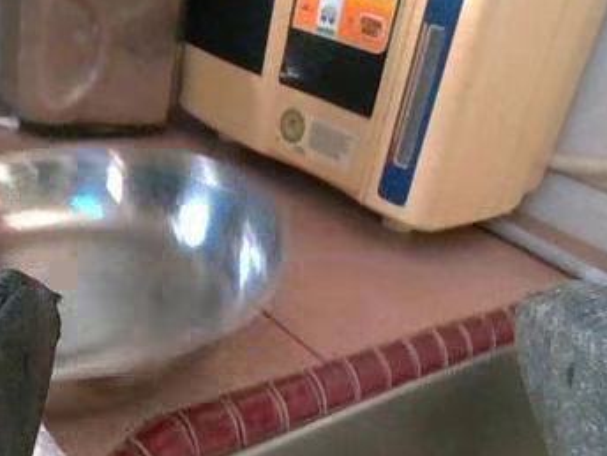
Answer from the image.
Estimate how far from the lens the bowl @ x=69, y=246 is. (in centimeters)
28.6 cm
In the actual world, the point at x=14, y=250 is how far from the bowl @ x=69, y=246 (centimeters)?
2.2 cm
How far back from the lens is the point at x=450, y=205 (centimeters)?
37.2 cm
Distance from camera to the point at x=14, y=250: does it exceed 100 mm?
Yes
